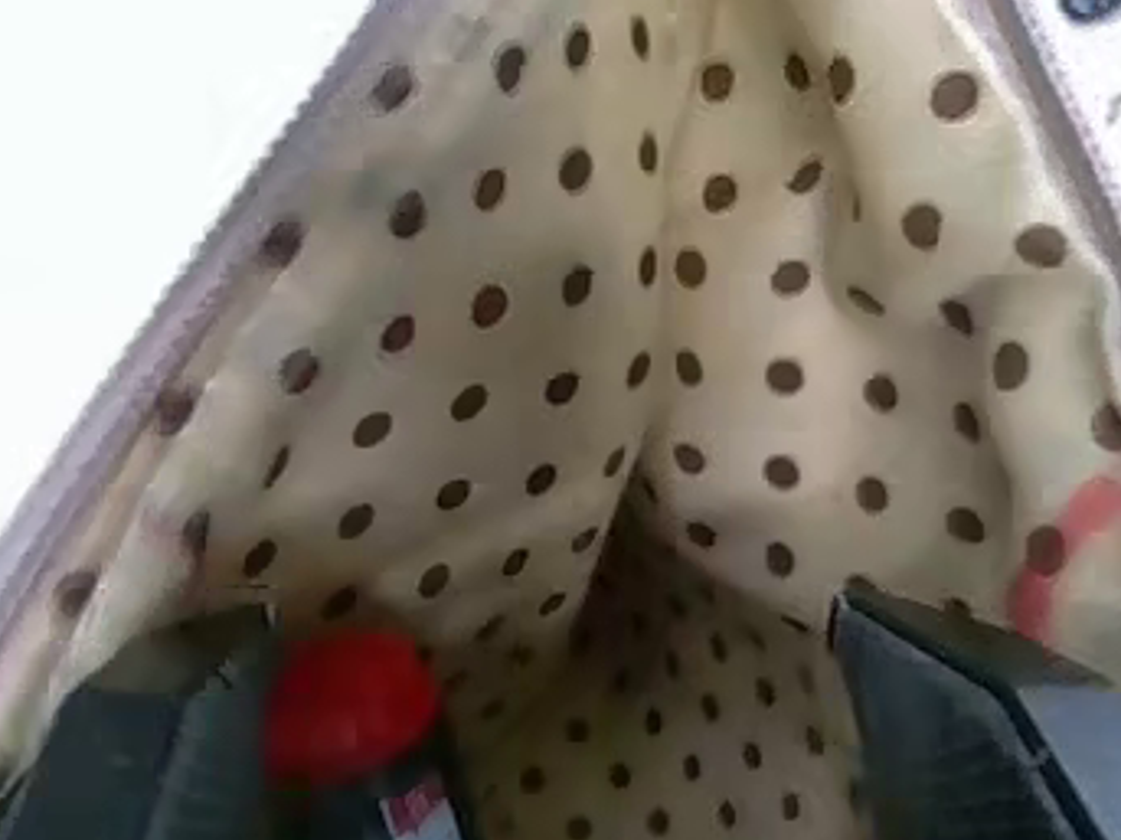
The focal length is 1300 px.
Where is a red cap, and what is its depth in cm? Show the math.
Pixel: (357, 697)
Edge pixels: (351, 632), (351, 779)
Span in pixels = 779 - 632 = 147 px
True span ≈ 1.4 cm
Distance from the camera = focal length × true span / span in pixels = 1300 × 1.4 / 147 = 12.4 cm
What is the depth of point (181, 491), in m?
0.09
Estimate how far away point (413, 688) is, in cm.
12.3
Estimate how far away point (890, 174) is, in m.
0.10
